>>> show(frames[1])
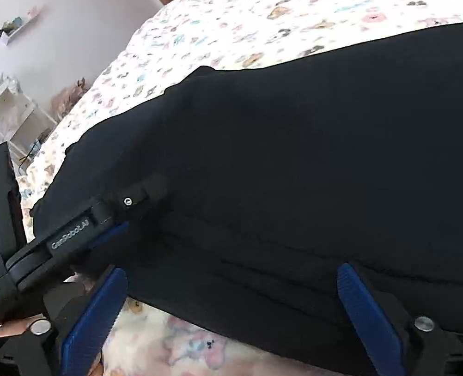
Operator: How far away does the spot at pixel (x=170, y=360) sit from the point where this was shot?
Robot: About 5.2 inches.
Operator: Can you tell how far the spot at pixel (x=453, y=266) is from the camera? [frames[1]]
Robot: About 3.4 inches.
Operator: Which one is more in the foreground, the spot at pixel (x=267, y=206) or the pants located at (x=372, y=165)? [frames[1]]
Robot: The pants located at (x=372, y=165).
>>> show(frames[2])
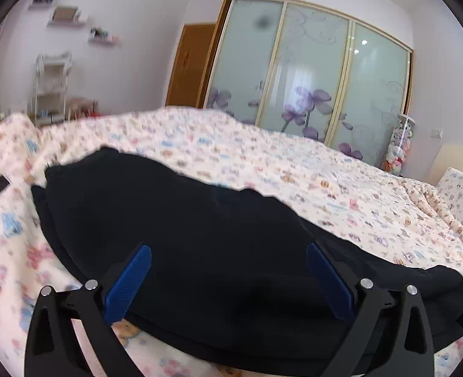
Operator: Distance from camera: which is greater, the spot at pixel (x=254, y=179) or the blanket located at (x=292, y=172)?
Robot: The blanket located at (x=292, y=172).
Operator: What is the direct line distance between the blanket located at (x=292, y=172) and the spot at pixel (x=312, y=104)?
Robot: About 68.0 inches.
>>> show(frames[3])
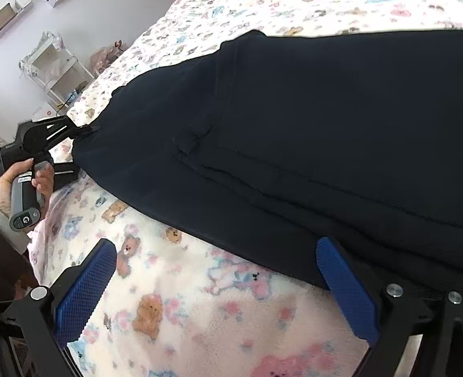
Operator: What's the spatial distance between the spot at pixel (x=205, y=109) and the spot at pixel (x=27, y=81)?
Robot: About 89.2 inches.
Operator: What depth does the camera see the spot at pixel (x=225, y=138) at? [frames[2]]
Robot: About 27.7 inches.
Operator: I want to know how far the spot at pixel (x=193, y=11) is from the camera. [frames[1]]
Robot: About 27.9 inches.
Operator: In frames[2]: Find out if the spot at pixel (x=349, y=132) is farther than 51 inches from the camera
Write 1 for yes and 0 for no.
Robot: 1
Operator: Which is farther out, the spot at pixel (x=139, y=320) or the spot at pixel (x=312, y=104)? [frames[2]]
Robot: The spot at pixel (x=312, y=104).
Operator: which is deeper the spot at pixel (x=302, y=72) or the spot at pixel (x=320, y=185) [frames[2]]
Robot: The spot at pixel (x=302, y=72).
